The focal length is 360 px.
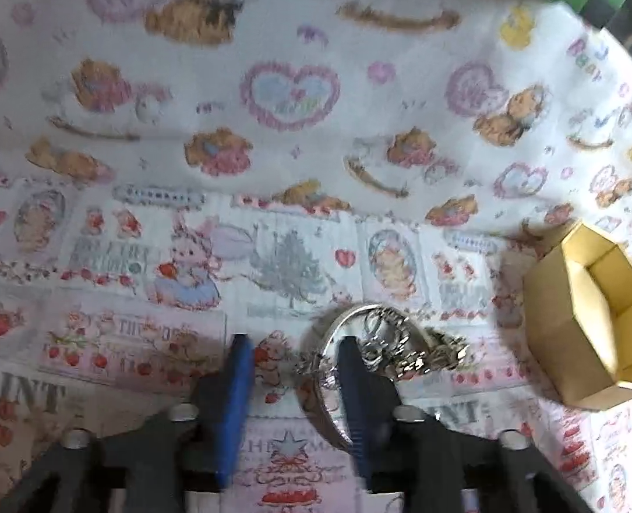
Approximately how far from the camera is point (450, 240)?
199 mm

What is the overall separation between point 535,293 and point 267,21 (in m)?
0.204

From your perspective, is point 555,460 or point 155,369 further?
point 555,460

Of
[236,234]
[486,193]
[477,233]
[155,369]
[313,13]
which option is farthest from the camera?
[477,233]

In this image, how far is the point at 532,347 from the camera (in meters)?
0.181

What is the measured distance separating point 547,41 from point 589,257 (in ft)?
0.654

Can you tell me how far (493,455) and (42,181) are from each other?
0.207 meters

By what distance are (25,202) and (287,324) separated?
0.139 metres

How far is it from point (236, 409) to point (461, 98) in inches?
5.32

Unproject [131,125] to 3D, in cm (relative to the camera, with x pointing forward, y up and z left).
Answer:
(12.4, 5.3, 7.3)

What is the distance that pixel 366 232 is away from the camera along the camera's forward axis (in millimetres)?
182

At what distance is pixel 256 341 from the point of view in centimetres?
13.6

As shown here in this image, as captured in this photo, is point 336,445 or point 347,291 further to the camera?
point 347,291

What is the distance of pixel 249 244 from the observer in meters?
0.157

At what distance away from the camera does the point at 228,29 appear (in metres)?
0.096

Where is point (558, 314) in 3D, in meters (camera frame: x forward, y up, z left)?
(0.164, -0.032, -0.136)

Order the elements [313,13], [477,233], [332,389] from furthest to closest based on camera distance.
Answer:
[477,233] → [332,389] → [313,13]

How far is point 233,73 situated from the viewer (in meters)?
0.112

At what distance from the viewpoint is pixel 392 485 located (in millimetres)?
67

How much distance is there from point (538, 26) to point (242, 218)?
0.152 metres

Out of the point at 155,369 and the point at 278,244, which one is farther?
the point at 278,244

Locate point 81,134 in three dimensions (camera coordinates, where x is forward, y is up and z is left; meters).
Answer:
(0.121, 0.052, 0.098)

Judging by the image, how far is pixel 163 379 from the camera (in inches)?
4.54
